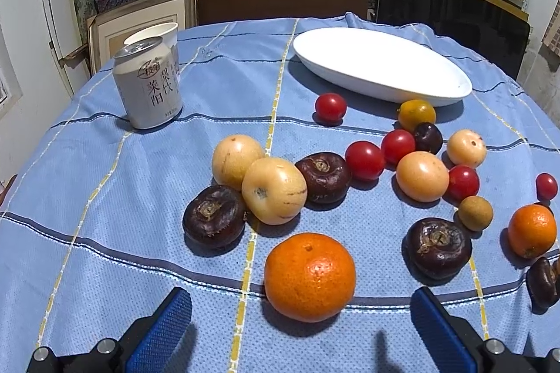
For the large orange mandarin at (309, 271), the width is 44 mm.
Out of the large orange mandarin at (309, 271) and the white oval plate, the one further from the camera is the white oval plate.
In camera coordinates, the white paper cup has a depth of 232 mm.
